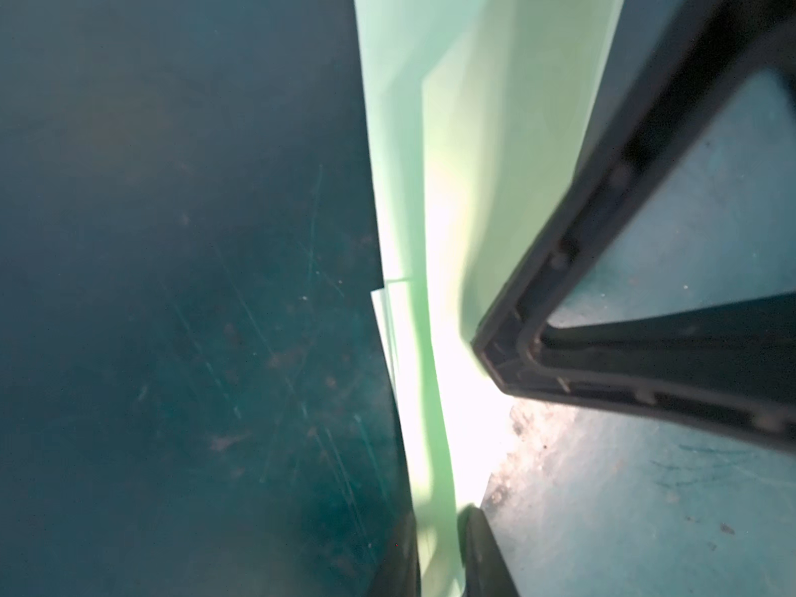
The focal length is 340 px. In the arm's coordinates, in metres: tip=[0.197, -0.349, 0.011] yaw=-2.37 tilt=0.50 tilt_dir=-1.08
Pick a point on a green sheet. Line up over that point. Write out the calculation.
Green sheet: pixel (481, 76)
Going straight down, the gripper lands at: (436, 509)
Error right in the picture ≈ 0.013 m
Error up in the picture ≈ 0.116 m
Picture right, in the arm's axes = (cos(yaw), sin(yaw)) = (cos(-2.37), sin(-2.37)) = (-0.717, -0.697)
Picture up, in the arm's axes = (-sin(yaw), cos(yaw)) = (0.697, -0.717)
Move = error right × picture right + error up × picture up = 0.013 × (-0.717, -0.697) + 0.116 × (0.697, -0.717) = (0.072, -0.092) m
Goal = tip + move = (0.197, -0.349) + (0.072, -0.092) = (0.269, -0.441) m
Distance to move = √(0.072² + (-0.092)²) = 0.117 m
Lined up already (within 0.02 m)? 0.117 ≥ 0.02, so no
